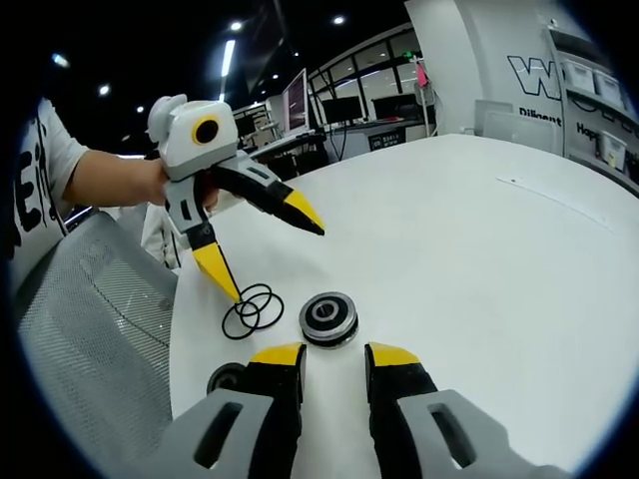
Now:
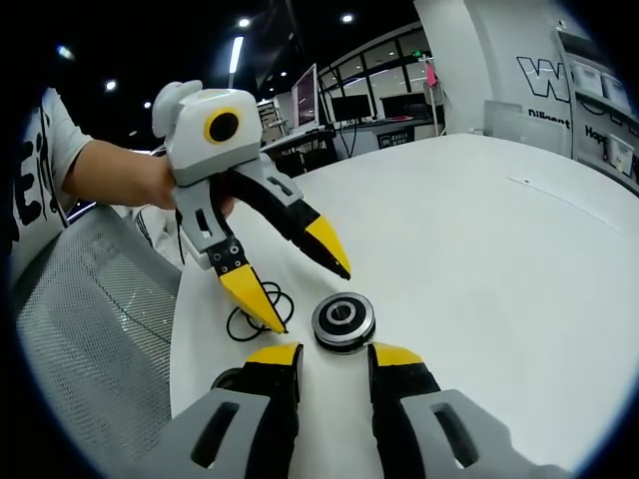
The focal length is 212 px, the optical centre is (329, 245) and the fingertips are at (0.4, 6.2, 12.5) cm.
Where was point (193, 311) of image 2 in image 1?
[189, 311]
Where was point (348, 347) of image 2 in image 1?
[332, 341]
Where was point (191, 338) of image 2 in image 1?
[188, 337]
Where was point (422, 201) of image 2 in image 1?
[409, 202]
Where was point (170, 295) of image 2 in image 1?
[167, 300]
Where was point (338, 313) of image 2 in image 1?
[323, 311]
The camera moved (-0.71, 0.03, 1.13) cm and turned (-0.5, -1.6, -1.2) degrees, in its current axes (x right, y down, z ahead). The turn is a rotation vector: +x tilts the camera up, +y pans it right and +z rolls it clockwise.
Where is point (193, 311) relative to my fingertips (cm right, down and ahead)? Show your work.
In image 1: (189, 311)
Lens distortion: too large to triangulate
Estimated depth ≈ 19.3 cm
Right of the camera ≈ -15.4 cm
Down from the camera ≈ 7.5 cm
Offset = (right, down, depth) − fingertips = (-15.4, 7.5, 19.3) − (0.4, 6.2, 12.5) = (-15.8, 1.3, 6.8) cm
Is that point where the fingertips would close? no
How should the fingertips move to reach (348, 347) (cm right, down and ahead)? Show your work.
In image 1: (332, 341)
Lens distortion: too large to triangulate
Estimated depth ≈ 12.0 cm
Right of the camera ≈ 1.1 cm
Down from the camera ≈ 6.3 cm
Offset = (right, down, depth) − fingertips = (1.1, 6.3, 12.0) − (0.4, 6.2, 12.5) = (0.7, 0.1, -0.5) cm
Is that point where the fingertips would close? yes
